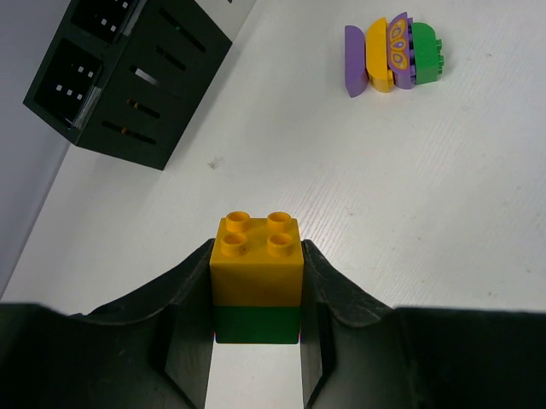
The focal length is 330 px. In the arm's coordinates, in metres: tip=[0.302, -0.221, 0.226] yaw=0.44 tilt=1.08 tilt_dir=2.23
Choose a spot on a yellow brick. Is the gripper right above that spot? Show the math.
Yellow brick: pixel (257, 260)
Spot straight below the gripper: (257, 247)
Offset right in the picture: about 0.017 m
Offset up in the picture: about -0.007 m
Picture right, in the arm's axes = (cos(yaw), sin(yaw)) = (cos(0.44), sin(0.44)) = (0.905, 0.426)
Picture up, in the arm's axes = (-sin(yaw), cos(yaw)) = (-0.426, 0.905)
Move = offset right * picture right + offset up * picture up = 0.017 * (0.905, 0.426) + (-0.007) * (-0.426, 0.905) = (0.018, 0.001) m
New position = tip + move = (0.302, -0.221) + (0.018, 0.001) = (0.320, -0.220) m
Distance to move = sqrt(0.018^2 + 0.001^2) = 0.018 m
Lined up (within 0.02 m)? 0.018 < 0.02, so yes
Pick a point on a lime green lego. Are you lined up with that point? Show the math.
Lime green lego: pixel (427, 47)
Spot straight below the gripper: (257, 247)
Offset right in the picture: about 0.091 m
Offset up in the picture: about 0.186 m
Picture right, in the arm's axes = (cos(yaw), sin(yaw)) = (cos(0.44), sin(0.44)) = (0.905, 0.426)
Picture up, in the arm's axes = (-sin(yaw), cos(yaw)) = (-0.426, 0.905)
Move = offset right * picture right + offset up * picture up = 0.091 * (0.905, 0.426) + 0.186 * (-0.426, 0.905) = (0.003, 0.207) m
New position = tip + move = (0.302, -0.221) + (0.003, 0.207) = (0.305, -0.014) m
Distance to move = sqrt(0.003^2 + 0.207^2) = 0.207 m
Lined up (within 0.02 m)? 0.207 >= 0.02, so no
